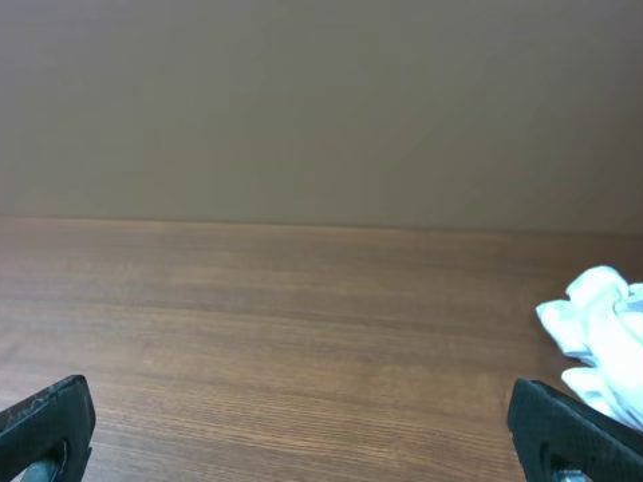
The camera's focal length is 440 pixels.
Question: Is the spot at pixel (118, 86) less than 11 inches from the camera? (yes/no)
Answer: No

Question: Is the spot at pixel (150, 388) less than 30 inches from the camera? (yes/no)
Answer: Yes

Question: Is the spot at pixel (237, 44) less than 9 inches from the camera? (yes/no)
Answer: No

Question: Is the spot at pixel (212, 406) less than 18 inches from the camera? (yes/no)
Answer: Yes

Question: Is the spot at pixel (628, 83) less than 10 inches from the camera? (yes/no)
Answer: No

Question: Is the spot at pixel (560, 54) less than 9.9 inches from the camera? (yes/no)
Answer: No

